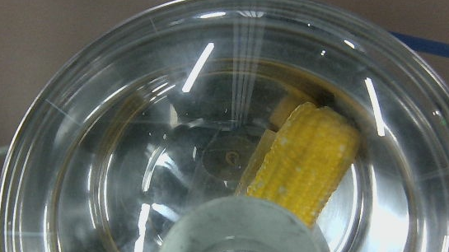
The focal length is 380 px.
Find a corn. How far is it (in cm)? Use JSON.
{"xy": [307, 164], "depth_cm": 22.9}
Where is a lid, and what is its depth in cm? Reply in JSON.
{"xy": [92, 170], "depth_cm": 23.9}
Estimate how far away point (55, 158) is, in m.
0.203
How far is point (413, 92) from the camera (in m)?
0.180
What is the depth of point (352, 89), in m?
0.192
